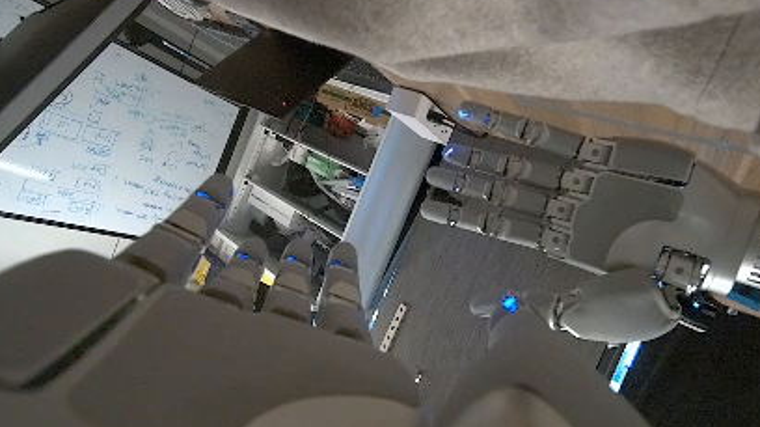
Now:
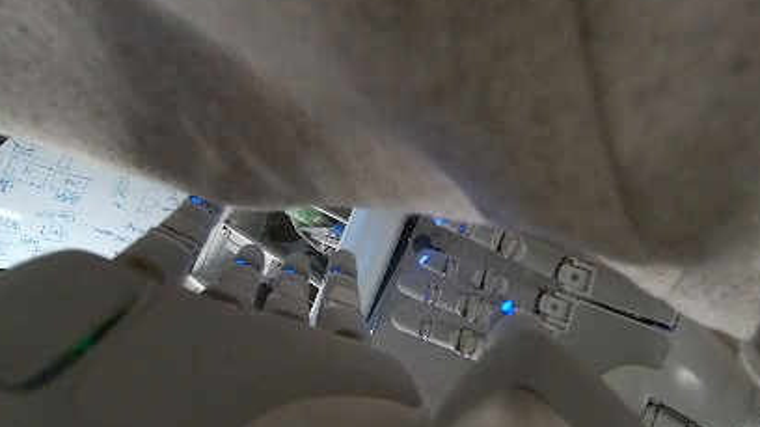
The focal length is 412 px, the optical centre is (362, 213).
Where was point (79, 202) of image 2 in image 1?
[109, 155]
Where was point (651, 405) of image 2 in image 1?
[664, 252]
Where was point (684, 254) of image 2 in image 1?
out of view
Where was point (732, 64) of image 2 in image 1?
out of view
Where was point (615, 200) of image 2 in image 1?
out of view
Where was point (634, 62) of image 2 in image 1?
out of view
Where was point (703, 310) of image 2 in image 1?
[723, 107]
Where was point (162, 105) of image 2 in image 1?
out of view
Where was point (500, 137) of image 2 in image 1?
out of view
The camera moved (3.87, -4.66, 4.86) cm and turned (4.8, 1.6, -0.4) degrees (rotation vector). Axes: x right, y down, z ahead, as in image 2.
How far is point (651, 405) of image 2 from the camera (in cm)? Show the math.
Same point in image 1: (664, 252)
Lens distortion: small, but non-square pixels can throw off triangulation
Estimated depth ≈ 21.3 cm
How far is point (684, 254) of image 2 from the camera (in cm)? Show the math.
Same point in image 1: out of view, so can't triangulate
Estimated depth ≈ 6.0 cm
